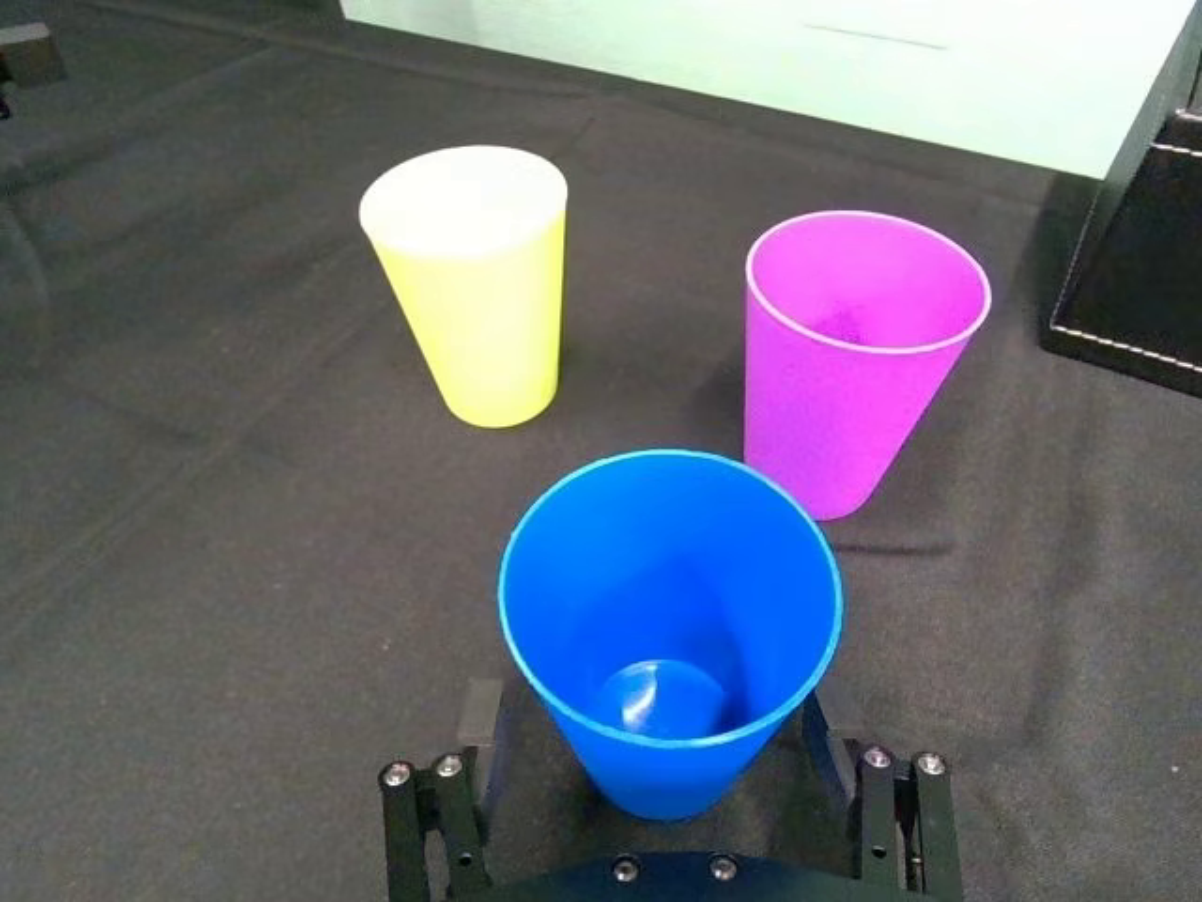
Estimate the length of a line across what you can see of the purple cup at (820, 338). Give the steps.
True size: about 5.9 cm
Edge pixels: (746, 290), (927, 408)
Apparent size = sqrt((927 - 746)^2 + (408 - 290)^2) = 216 px
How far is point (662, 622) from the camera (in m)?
0.185
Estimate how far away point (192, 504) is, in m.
0.257
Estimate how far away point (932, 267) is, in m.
0.212
